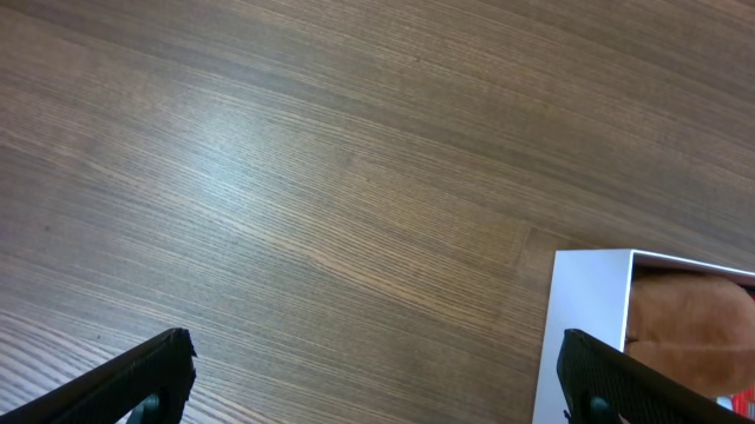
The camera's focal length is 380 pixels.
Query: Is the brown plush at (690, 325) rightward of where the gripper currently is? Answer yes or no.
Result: Yes.
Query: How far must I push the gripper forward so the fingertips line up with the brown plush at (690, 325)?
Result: 12 cm.
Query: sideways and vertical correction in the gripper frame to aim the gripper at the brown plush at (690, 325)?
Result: Right 20 cm, then down 10 cm.
